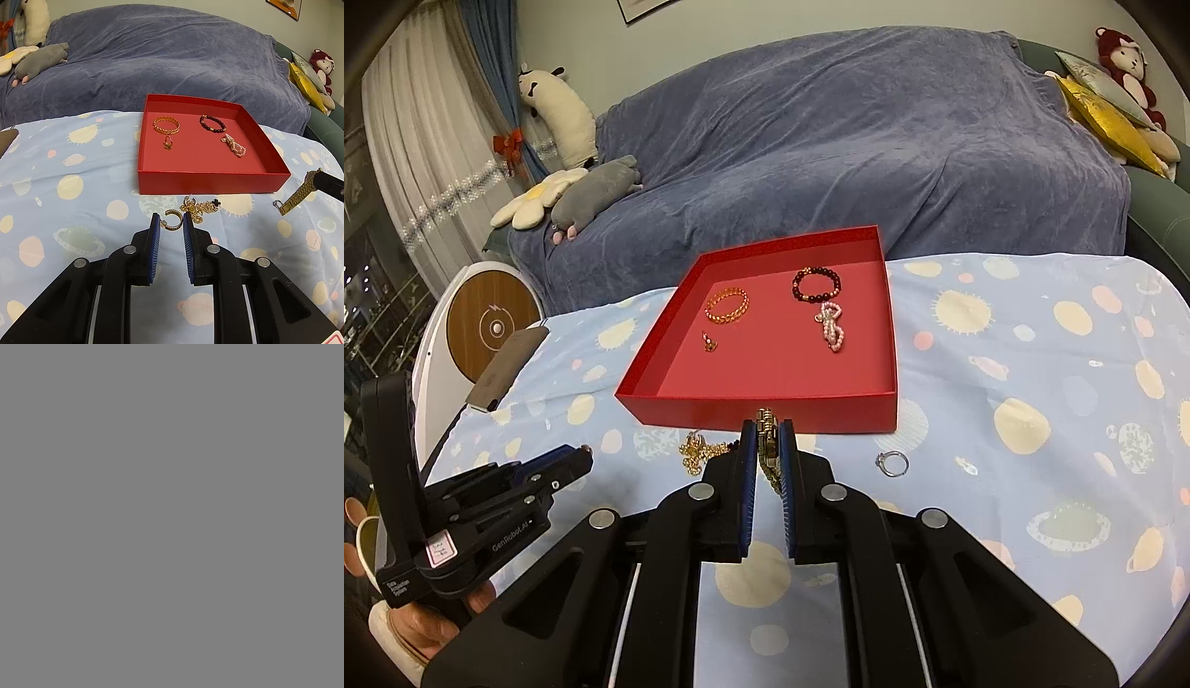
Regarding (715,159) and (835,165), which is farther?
(715,159)

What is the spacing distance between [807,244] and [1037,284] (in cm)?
28.7

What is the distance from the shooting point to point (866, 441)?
0.229 m

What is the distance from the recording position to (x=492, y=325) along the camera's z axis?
2.901ft

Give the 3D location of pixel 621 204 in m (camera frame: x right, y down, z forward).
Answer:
(-0.572, -0.548, 1.100)

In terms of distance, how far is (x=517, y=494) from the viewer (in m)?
0.122

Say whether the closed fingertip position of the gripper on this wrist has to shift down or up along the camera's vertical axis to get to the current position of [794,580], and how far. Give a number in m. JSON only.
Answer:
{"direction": "down", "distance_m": 0.115}

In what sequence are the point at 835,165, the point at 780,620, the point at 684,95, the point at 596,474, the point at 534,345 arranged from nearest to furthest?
the point at 780,620 < the point at 596,474 < the point at 534,345 < the point at 835,165 < the point at 684,95

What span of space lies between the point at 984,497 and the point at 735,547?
0.194m

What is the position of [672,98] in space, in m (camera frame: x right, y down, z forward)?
(-0.435, -1.110, 1.122)

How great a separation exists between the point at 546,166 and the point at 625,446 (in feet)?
6.378

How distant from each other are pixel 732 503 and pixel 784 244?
360 millimetres

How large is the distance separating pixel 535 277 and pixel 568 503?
46.84 inches

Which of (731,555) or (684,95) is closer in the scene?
(731,555)

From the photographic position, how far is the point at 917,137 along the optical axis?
0.755 metres

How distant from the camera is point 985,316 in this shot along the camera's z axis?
10.77 inches

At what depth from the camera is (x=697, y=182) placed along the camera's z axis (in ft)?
3.267

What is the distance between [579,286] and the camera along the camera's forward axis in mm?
1047

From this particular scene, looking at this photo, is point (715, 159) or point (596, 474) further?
point (715, 159)

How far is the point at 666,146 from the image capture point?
1200mm

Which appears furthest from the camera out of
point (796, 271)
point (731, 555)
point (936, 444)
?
point (796, 271)

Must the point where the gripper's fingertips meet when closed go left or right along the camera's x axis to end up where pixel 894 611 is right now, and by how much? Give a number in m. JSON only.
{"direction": "right", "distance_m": 0.020}

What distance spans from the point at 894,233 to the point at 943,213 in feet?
0.462

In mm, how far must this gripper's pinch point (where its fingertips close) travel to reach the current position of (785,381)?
164

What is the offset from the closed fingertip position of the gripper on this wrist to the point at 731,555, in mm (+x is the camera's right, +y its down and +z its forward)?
(-9, 12, -66)

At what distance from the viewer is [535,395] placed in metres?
0.394

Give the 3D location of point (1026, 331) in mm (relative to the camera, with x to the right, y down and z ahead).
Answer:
(251, -12, 242)
